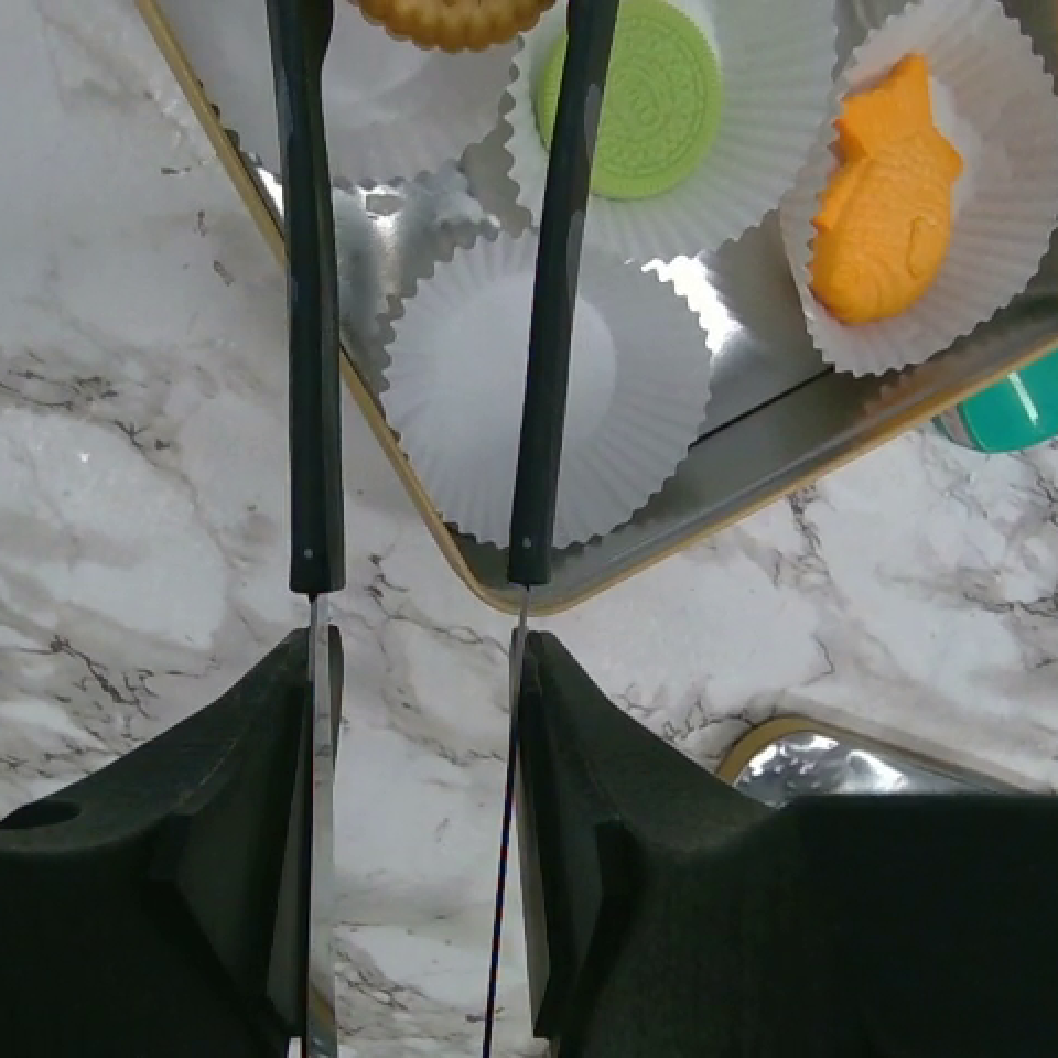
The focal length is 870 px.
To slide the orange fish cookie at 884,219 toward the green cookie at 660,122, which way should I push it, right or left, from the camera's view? left
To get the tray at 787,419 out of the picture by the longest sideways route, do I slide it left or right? left
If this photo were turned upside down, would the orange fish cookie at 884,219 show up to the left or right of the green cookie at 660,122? left
